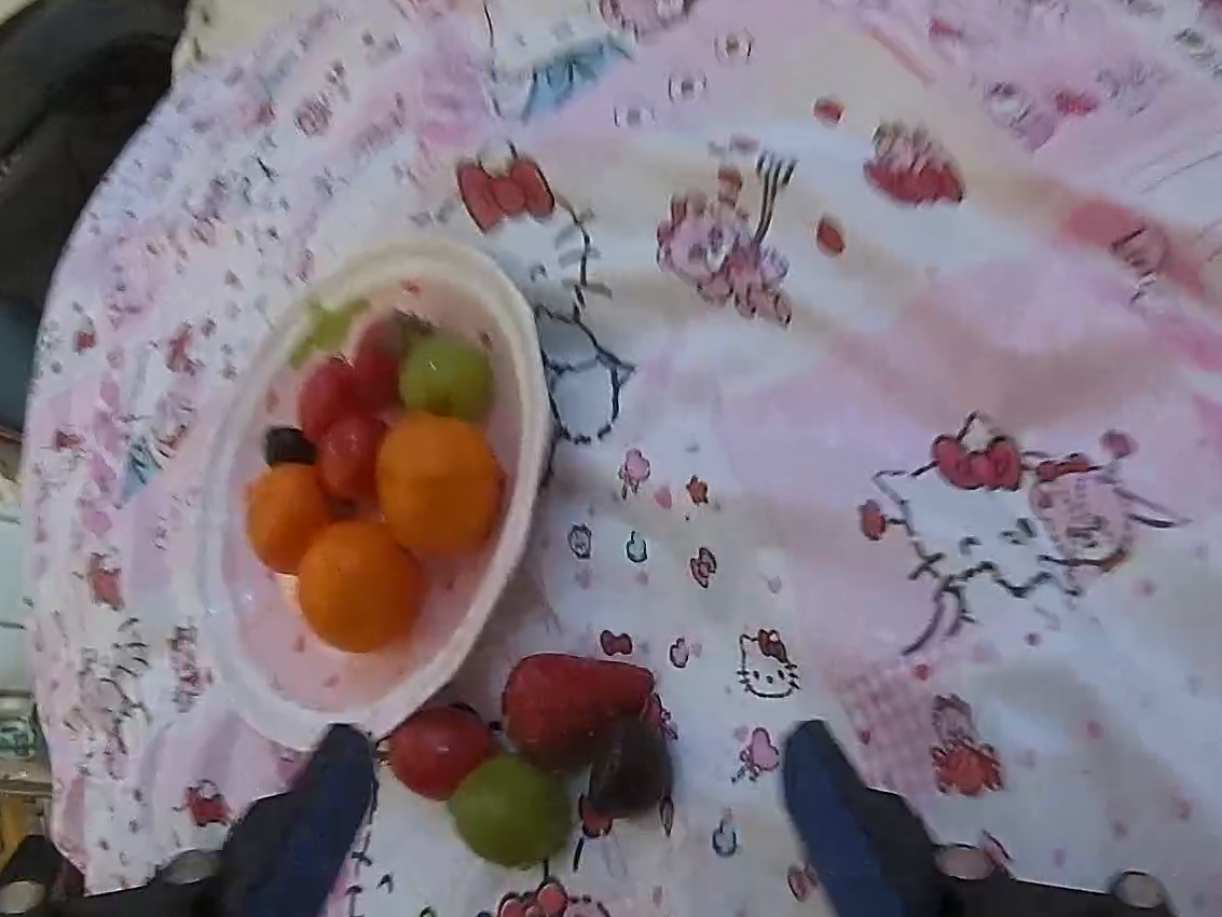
Q: When the dark fruit @ 632,769 is spotted after the red fruit @ 440,750 during a straight side-to-side glance across the photo, toward which side, left or right, is the glance moving?
A: right
Q: Splitting the photo down the middle, which half would be wrong to throw away if the part of the white plate @ 228,618 is needed, right or left?
A: left
